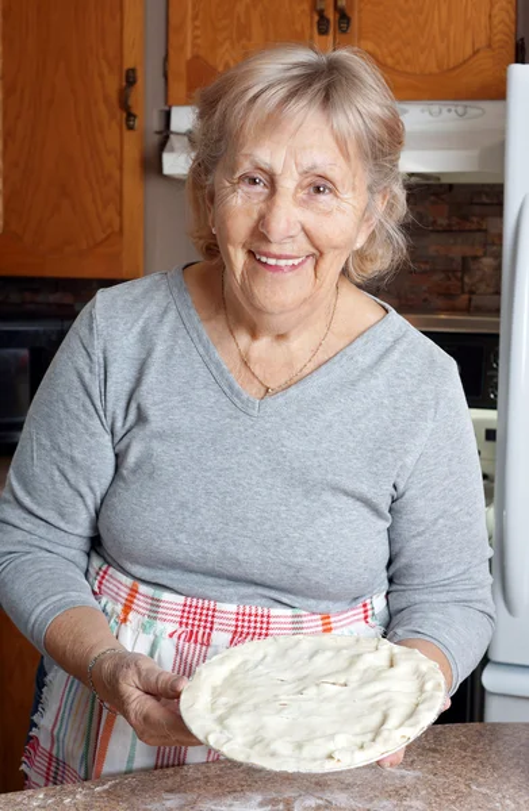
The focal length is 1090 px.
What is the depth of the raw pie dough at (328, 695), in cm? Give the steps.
Edge pixels: (179, 702), (446, 702)
Actual span ≈ 26.3 cm
Span in pixels = 446 - 179 = 267 px
Depth = focal length · actual span / span in pixels = 1090 · 26.3 / 267 = 107.4 cm
